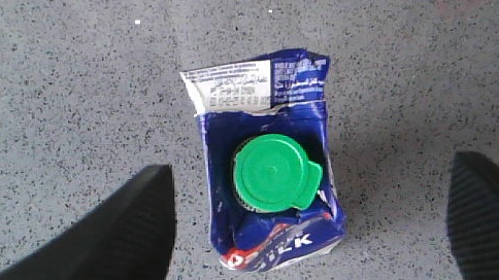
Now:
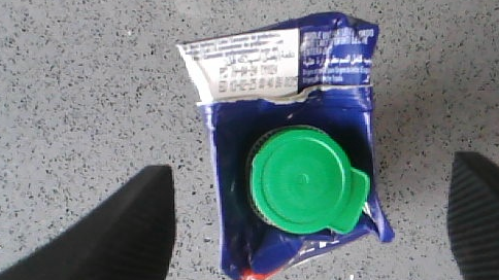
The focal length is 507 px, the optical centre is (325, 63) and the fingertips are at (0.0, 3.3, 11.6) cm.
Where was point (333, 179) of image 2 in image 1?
[294, 169]
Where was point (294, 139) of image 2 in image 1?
[265, 141]
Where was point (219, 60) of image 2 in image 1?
[210, 82]
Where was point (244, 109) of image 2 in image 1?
[229, 119]
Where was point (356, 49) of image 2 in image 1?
[312, 74]
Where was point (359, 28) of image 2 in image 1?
[315, 59]
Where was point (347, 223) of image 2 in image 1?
[305, 201]
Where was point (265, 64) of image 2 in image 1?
[245, 86]
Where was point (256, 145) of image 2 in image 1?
[238, 148]
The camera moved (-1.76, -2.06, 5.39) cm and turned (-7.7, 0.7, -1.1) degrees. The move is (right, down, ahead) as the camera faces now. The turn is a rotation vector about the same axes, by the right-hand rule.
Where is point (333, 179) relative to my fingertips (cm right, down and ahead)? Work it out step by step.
Same point in image 1: (294, 169)
Lens distortion: small
With the camera's turn undone = (294, 169) rotated by (7.7, -0.7, 1.1) degrees = (287, 99)
Shift in y = 99 - 179 = -80 px
Pixels from centre = 99 - 63 = 36 px
Depth = (focal length * move down - pixels from centre * move ahead) / shift = (507 * (-2.06) - 36 * 5.39) / (-80) = (-1044.42 - 194.04) / (-80) = -1238.46 / (-80) = 15.5 cm
Right of the camera = (x - centre x) * depth / focal length = (333 - 325) * 15.5 / 507 = 0.2 cm
Down from the camera = (y - centre y) * depth / focal length = (179 - 63) * 15.5 / 507 = 3.5 cm
Offset = (right, down, depth) - fingertips = (0.2, 3.5, 15.5) - (0.0, 3.3, 11.6) = (0.2, 0.2, 3.9) cm
Between the fingers? no
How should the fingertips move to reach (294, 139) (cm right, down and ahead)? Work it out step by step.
Same point in image 1: (265, 141)
Lens distortion: small
With the camera's turn undone = (265, 141) rotated by (7.7, -0.7, 1.1) degrees = (259, 71)
Shift in y = 71 - 139 = -68 px
Pixels from centre = 71 - 63 = 8 px
Depth = (focal length * move down - pixels from centre * move ahead) / shift = (507 * (-2.06) - 8 * 5.39) / (-68) = (-1044.42 - 43.12) / (-68) = -1087.54 / (-68) = 16.0 cm
Right of the camera = (x - centre x) * depth / focal length = (294 - 325) * 16.0 / 507 = -1.0 cm
Down from the camera = (y - centre y) * depth / focal length = (139 - 63) * 16.0 / 507 = 2.4 cm
Offset = (right, down, depth) - fingertips = (-1.0, 2.4, 16.0) - (0.0, 3.3, 11.6) = (-1.0, -0.9, 4.4) cm
Between the fingers? no
